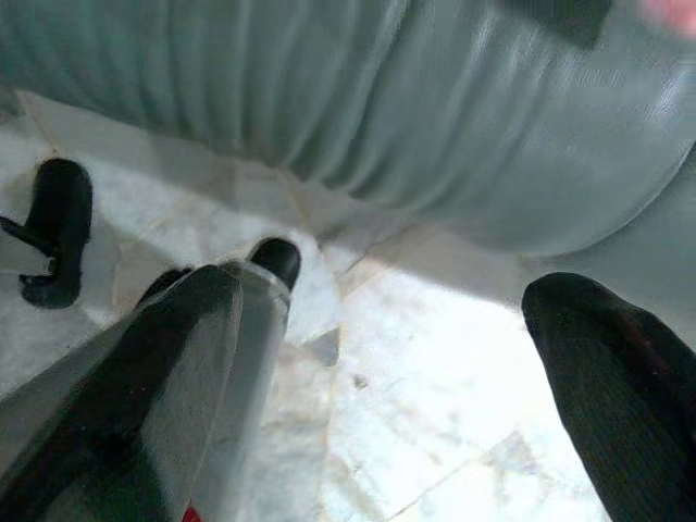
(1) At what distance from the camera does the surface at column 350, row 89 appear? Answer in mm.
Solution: Close to 149 millimetres.
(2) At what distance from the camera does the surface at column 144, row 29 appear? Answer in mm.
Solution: Close to 145 millimetres.
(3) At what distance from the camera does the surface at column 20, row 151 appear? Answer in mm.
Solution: Close to 567 millimetres.
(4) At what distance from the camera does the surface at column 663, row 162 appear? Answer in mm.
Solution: Close to 163 millimetres.
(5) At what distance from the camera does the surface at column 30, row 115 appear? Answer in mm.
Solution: Close to 567 millimetres.
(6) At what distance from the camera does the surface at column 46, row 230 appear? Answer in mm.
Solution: Close to 541 millimetres.
